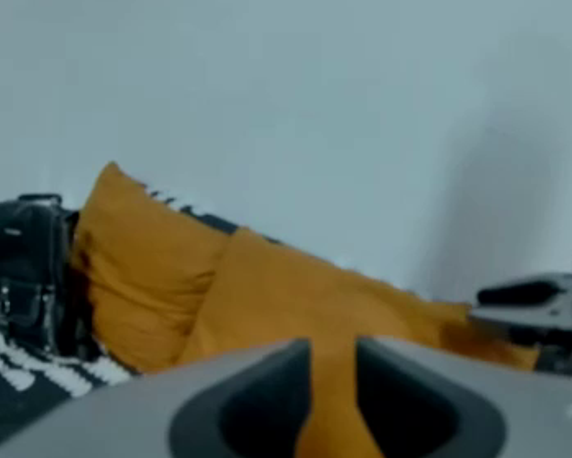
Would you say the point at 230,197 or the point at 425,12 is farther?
the point at 230,197

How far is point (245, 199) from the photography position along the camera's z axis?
59.1cm

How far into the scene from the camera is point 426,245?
447mm

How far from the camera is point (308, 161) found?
51.1 centimetres

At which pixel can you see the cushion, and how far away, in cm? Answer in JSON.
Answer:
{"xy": [297, 291], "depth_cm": 33.9}

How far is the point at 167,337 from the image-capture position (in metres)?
0.473

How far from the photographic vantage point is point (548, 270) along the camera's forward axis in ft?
1.130

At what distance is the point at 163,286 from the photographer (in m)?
0.466

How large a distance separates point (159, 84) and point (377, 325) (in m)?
0.798

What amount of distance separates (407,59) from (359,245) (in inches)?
15.66

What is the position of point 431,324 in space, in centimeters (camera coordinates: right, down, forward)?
(18.0, 12.4, 26.7)

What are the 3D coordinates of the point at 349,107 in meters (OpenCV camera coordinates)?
(0.124, -0.247, 0.454)

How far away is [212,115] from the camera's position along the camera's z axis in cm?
58.1

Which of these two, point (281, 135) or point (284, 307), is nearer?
point (284, 307)

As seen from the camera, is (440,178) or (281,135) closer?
(440,178)

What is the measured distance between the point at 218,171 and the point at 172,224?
0.176 meters

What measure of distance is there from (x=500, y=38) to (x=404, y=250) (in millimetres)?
496

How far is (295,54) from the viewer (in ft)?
1.546
